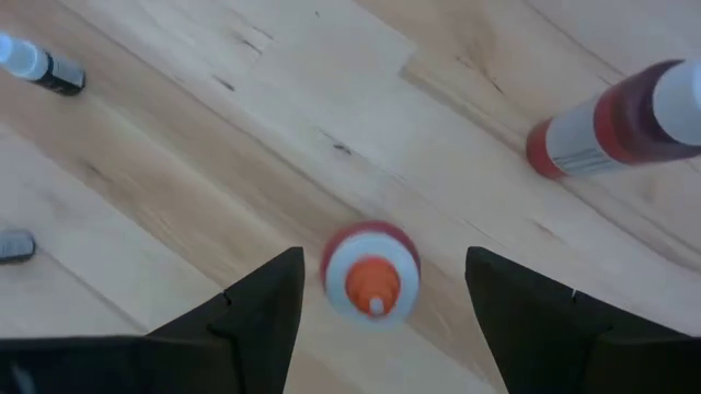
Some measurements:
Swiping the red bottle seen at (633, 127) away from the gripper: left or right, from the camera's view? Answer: right
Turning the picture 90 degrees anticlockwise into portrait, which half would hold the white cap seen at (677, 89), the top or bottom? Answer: top
